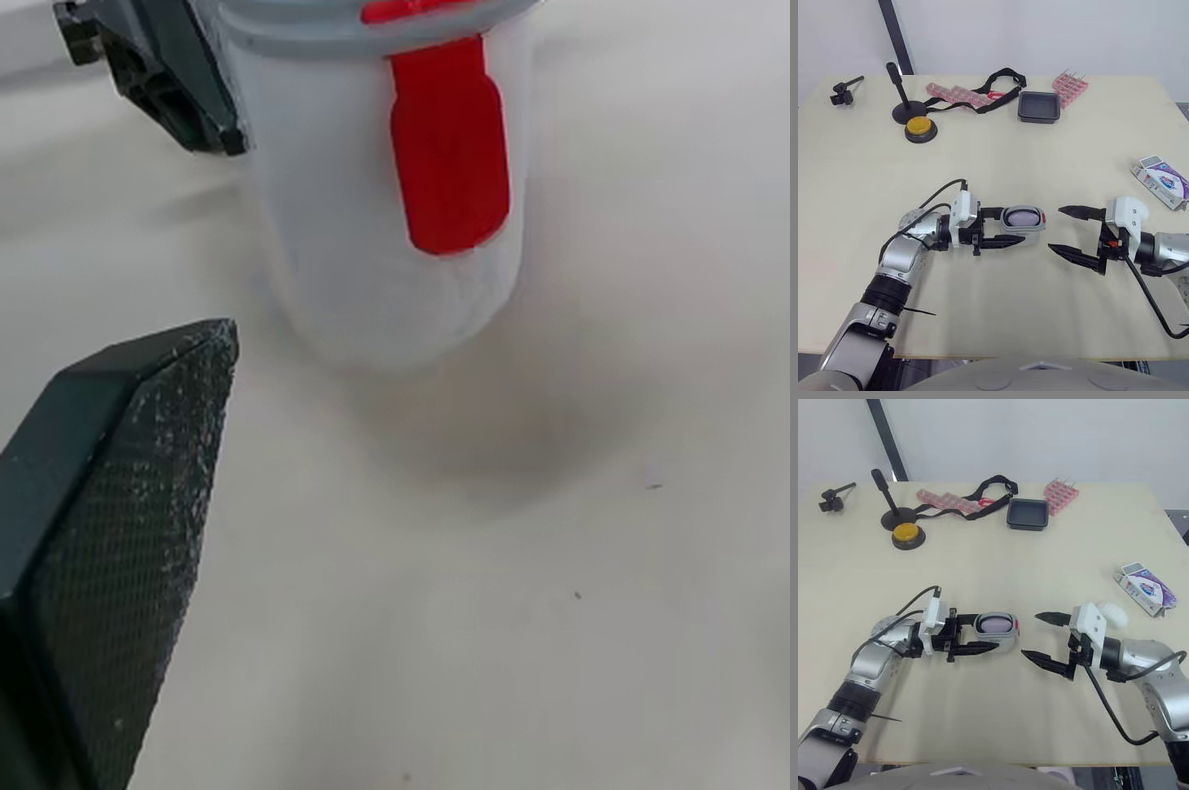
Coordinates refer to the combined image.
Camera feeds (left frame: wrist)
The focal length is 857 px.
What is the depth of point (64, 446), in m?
0.067
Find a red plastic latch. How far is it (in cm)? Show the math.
Position in the image: (450, 150)
Edge pixels: (434, 47), (468, 249)
Size in pixels = √((468 − 434)² + (249 − 47)²) = 205 px
Actual size ≈ 2.6 cm
Distance from the camera = focal length × actual size / size in pixels = 857 × 2.6 / 205 = 10.9 cm
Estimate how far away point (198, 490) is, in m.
0.091
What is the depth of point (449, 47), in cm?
9.9
